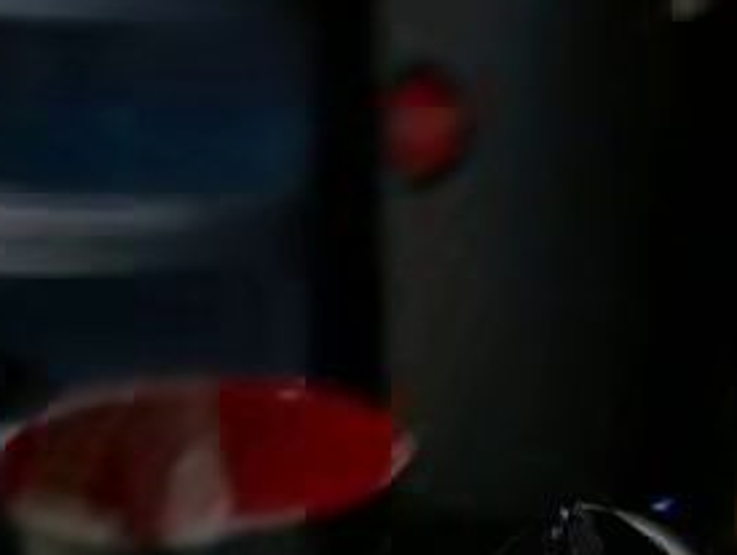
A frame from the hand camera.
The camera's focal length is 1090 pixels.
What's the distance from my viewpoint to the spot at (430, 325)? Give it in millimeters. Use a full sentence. The depth of the spot at (430, 325) is 436 mm.
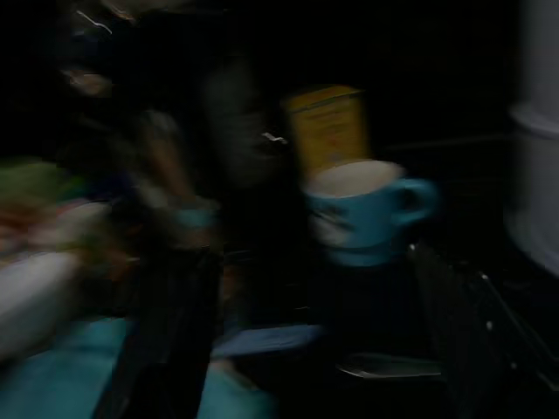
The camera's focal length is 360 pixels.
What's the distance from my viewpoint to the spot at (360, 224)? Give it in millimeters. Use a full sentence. The depth of the spot at (360, 224) is 315 mm.
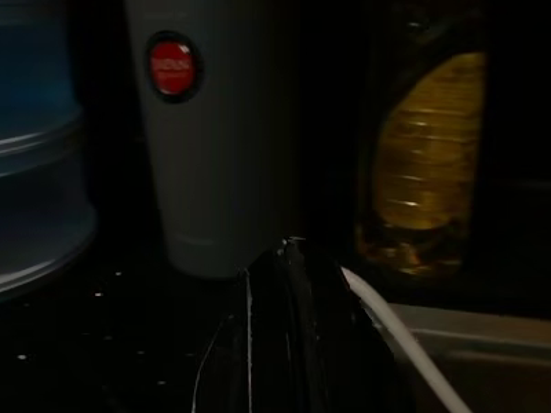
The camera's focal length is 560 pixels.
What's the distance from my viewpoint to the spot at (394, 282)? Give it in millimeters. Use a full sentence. The depth of the spot at (394, 282) is 430 mm.
